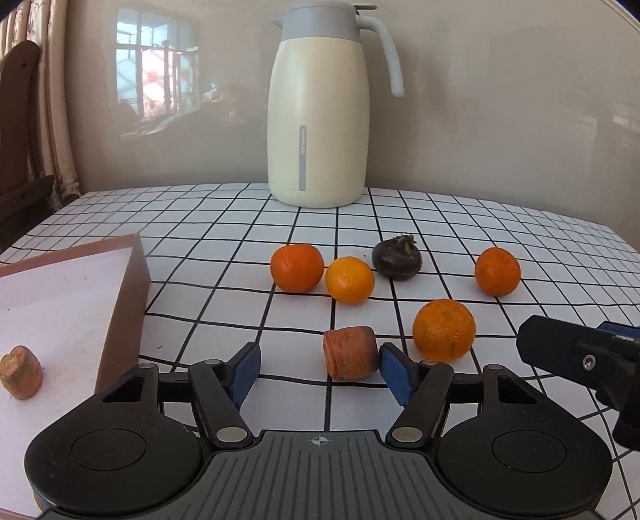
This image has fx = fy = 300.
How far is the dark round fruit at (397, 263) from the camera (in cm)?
25.8
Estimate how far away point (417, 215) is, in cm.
37.2
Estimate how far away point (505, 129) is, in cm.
40.1
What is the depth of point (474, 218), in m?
0.376
